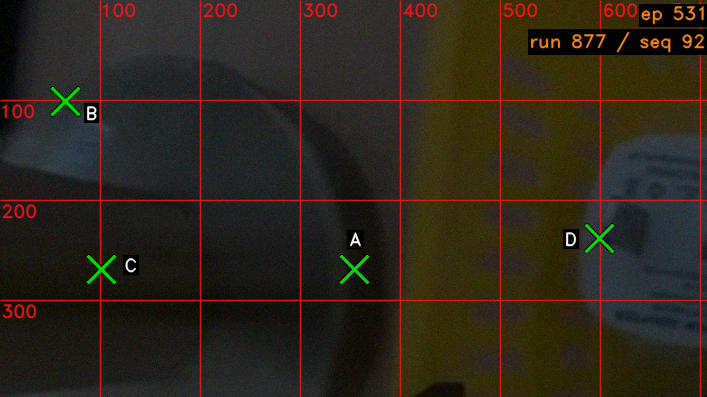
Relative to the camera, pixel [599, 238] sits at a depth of 11cm.
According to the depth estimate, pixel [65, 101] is 20cm from the camera.
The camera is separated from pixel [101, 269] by 16cm.
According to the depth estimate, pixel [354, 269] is 17cm from the camera.
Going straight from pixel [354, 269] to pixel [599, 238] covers 7cm.
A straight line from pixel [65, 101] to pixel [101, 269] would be 5cm long.
